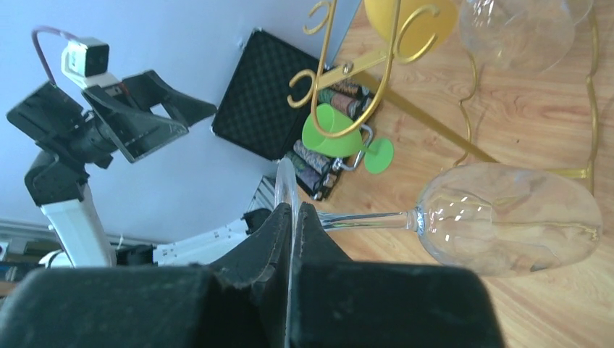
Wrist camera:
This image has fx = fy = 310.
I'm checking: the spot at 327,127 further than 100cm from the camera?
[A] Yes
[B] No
B
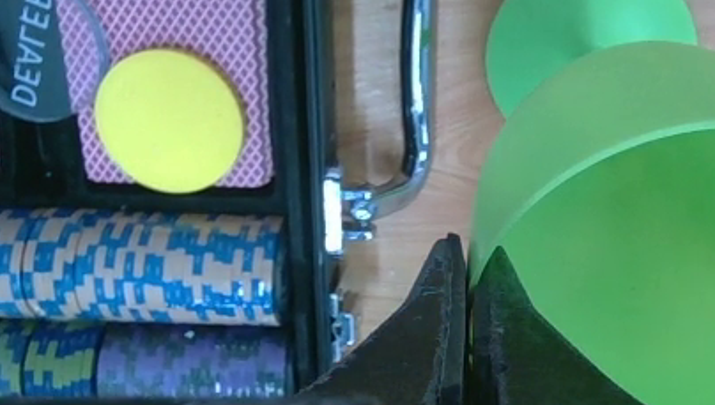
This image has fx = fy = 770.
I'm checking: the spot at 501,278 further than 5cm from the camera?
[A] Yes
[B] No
A
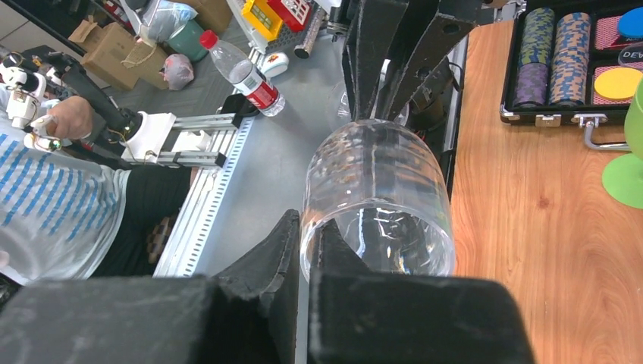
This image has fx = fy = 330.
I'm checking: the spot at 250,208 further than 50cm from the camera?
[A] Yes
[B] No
A
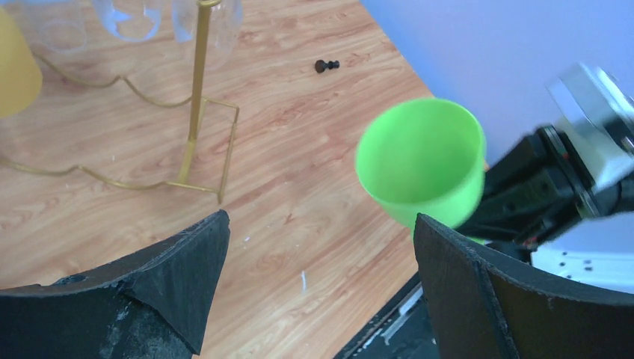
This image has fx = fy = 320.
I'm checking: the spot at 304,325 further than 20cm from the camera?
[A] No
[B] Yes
B
